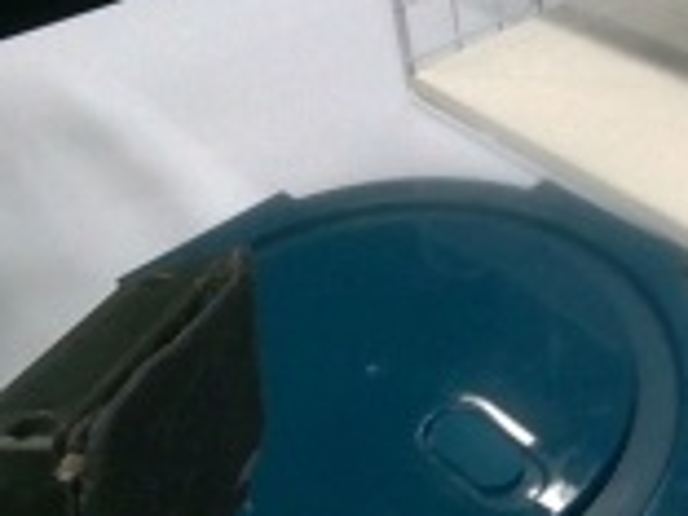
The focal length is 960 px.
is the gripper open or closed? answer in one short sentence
i can't tell, since only one dark part that might be the gripper is in view at the left.
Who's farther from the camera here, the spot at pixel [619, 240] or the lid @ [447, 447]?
spot at pixel [619, 240]
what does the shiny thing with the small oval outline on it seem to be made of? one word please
plastic
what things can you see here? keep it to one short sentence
there's a round-edged blue object, a dark gripper-like part, a see-through box with a cream base and a white surface.
